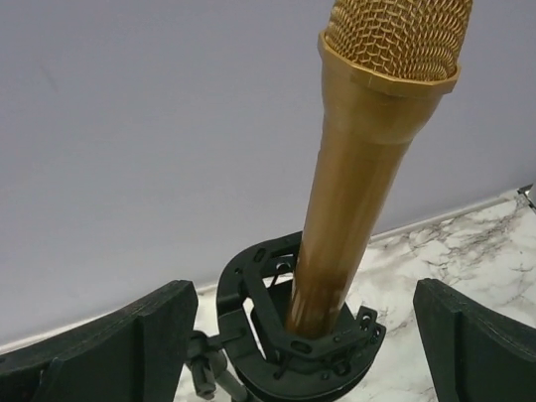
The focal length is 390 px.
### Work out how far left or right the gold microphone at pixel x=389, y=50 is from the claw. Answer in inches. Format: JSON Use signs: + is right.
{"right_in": 1.0}

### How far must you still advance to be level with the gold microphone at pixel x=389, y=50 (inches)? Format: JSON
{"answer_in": 1.1}

